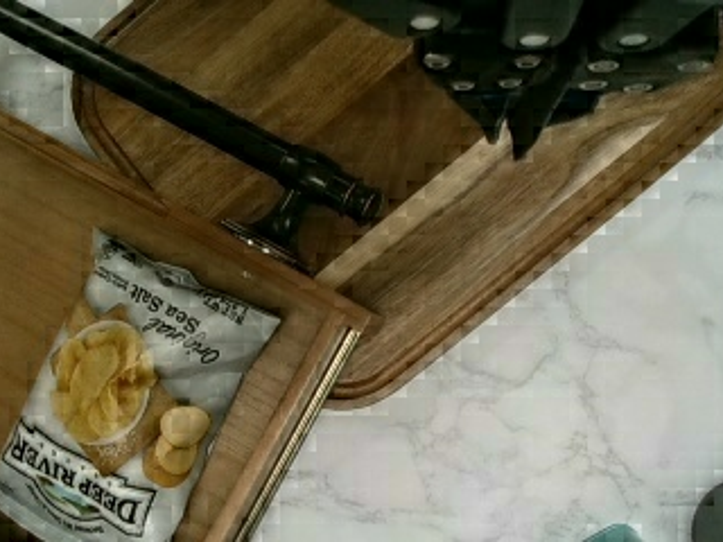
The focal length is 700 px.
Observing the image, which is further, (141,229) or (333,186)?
(141,229)

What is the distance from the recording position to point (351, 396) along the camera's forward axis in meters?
0.44

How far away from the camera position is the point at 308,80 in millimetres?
458

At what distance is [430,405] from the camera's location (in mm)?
445

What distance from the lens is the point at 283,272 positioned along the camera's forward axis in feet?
1.15

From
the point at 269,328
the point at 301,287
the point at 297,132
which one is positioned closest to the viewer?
the point at 301,287

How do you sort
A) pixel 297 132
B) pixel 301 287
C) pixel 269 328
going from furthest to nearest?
pixel 297 132
pixel 269 328
pixel 301 287

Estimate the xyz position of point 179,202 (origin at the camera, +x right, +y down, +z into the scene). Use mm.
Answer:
(-119, -45, 459)

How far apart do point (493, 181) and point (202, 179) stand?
189 millimetres

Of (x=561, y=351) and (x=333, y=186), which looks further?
(x=561, y=351)

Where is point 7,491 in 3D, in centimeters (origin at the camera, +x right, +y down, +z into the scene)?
(-20.8, 13.0, 41.7)

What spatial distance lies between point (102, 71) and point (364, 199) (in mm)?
169

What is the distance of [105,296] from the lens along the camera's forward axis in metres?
0.40

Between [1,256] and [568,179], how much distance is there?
14.28 inches

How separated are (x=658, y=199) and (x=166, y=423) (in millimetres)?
327

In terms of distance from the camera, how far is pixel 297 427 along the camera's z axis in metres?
0.37

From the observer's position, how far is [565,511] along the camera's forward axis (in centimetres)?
43.1

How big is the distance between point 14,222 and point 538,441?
360mm

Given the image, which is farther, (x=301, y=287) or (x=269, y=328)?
(x=269, y=328)

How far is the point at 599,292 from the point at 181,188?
278 mm

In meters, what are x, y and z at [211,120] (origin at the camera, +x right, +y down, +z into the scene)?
(-0.084, -0.084, 0.390)

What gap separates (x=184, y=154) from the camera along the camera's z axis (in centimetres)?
46.2

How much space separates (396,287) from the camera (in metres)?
0.44
